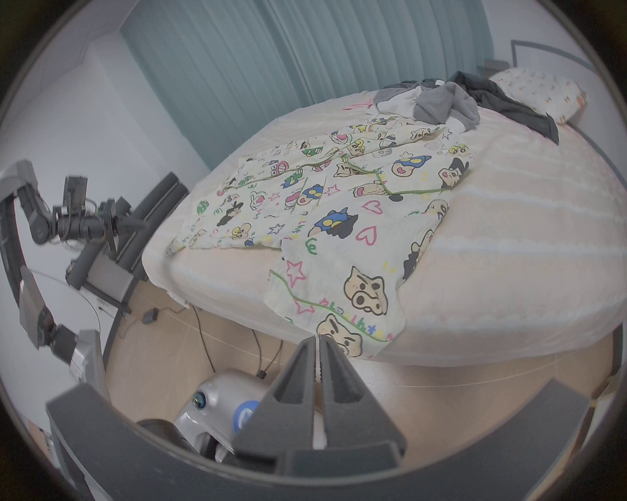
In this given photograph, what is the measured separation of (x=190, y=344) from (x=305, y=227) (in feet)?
3.084

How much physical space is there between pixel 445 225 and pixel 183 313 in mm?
1226

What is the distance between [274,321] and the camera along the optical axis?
0.699ft

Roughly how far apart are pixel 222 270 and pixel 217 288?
0.031 m

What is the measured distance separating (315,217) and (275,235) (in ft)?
0.185

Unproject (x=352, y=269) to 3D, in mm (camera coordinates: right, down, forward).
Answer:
(38, 18, 159)

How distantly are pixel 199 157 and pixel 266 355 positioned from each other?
248.1cm

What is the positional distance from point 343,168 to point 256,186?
0.194m

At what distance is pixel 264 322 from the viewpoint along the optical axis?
234mm

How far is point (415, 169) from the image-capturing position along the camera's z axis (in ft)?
0.591

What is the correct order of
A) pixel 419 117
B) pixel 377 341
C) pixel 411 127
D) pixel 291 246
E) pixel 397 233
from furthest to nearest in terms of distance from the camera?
pixel 419 117 > pixel 411 127 > pixel 291 246 > pixel 397 233 > pixel 377 341

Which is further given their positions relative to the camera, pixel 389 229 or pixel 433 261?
pixel 389 229

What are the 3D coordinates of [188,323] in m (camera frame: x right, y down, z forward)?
(-0.705, 0.412, 0.775)

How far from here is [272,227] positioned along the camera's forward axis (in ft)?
0.800

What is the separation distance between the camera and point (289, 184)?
30.0cm

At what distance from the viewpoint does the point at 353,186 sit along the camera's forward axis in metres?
0.228

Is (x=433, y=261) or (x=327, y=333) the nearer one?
(x=433, y=261)

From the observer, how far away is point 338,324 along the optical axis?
155 mm

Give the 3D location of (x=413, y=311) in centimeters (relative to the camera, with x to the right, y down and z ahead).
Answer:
(8.5, 5.1, 12.6)

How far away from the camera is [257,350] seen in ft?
1.906

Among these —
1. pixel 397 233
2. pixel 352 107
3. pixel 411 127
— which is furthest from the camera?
pixel 352 107

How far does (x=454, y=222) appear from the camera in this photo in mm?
144

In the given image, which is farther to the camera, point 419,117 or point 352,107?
point 352,107
